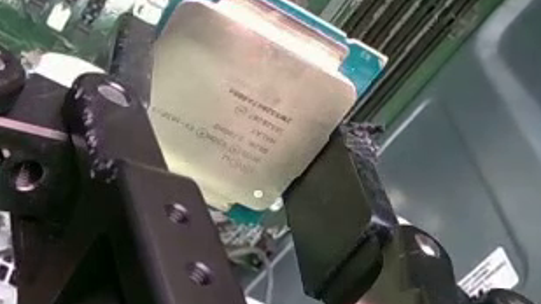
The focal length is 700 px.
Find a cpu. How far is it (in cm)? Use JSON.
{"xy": [254, 100], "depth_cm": 14.3}
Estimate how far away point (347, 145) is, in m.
0.143
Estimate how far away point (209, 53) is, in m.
0.138
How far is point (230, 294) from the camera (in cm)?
7.7
